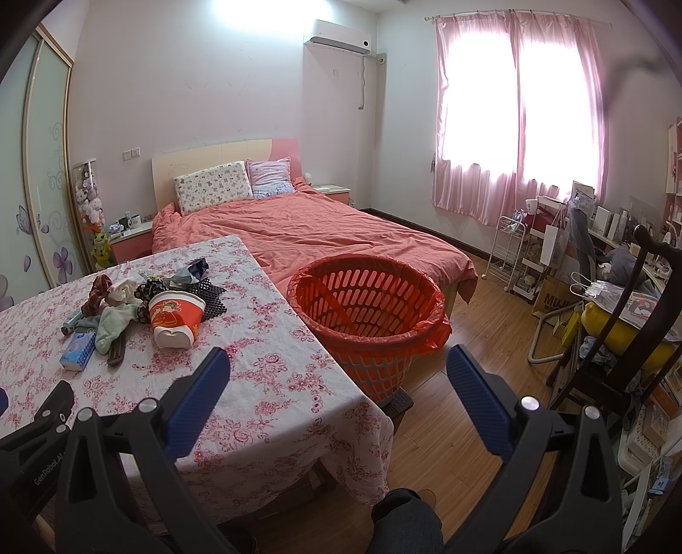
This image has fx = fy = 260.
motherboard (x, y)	Motherboard not visible.
d(the orange basket seen at (367, 315), the surface at (256, 88))	258 cm.
bed (x, y)	(324, 239)
the surface at (255, 85) depth value	199 cm.
